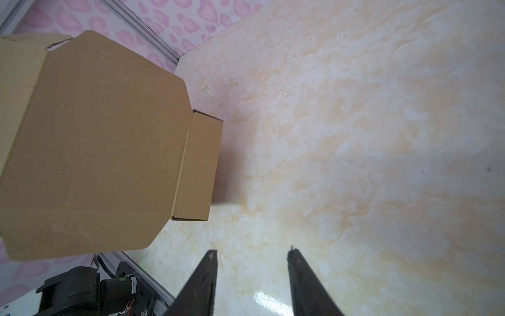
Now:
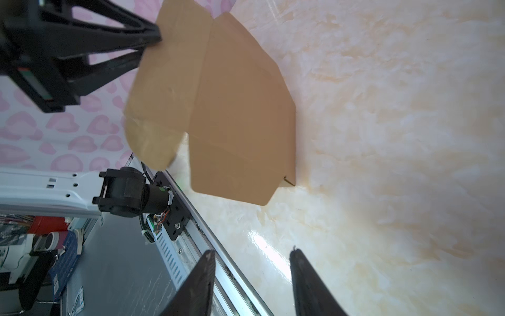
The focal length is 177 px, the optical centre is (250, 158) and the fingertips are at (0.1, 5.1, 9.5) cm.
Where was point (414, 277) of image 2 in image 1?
[342, 250]
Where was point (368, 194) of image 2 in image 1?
[290, 196]
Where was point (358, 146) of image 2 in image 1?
[273, 160]
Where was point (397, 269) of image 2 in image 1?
[330, 250]
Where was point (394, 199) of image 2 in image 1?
[307, 190]
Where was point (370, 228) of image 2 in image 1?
[300, 224]
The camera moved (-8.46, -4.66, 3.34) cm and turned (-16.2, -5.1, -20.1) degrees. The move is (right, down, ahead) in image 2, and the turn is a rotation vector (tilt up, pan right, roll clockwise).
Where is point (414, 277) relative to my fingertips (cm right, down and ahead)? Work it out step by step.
Same point in image 1: (342, 250)
Lens distortion: small
Without the rotation = (342, 250) rotated by (16.2, 5.1, 20.1) degrees = (323, 222)
Shift in x = 323 - 414 = -91 px
Pixels from centre = 323 - 250 = 73 px
Depth = (focal length * move right - pixels from centre * move ahead) / shift = (177 * (-8.46) - 73 * 3.34) / (-91) = (-1497.42 - 243.82) / (-91) = -1741.24 / (-91) = 19.1 cm
Right of the camera ≈ 17.7 cm
Down from the camera ≈ 12.0 cm
Offset = (right, down, depth) - fingertips = (17.7, 12.0, 19.1) - (0.1, 5.1, 9.5) = (17.6, 6.9, 9.6) cm
Between the fingers? no
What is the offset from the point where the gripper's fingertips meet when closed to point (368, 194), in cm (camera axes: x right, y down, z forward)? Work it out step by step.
Same point in image 1: (290, 196)
Lens distortion: small
Without the rotation = (290, 196) rotated by (16.2, 5.1, 20.1) degrees = (298, 161)
Shift in x = 298 - 368 = -70 px
Pixels from centre = 298 - 250 = 48 px
Depth = (focal length * move right - pixels from centre * move ahead) / shift = (177 * (-8.46) - 48 * 3.34) / (-70) = (-1497.42 - 160.32) / (-70) = -1657.74 / (-70) = 23.7 cm
Right of the camera ≈ 15.8 cm
Down from the camera ≈ 4.5 cm
Offset = (right, down, depth) - fingertips = (15.8, 4.5, 23.7) - (0.1, 5.1, 9.5) = (15.7, -0.6, 14.2) cm
Between the fingers? no
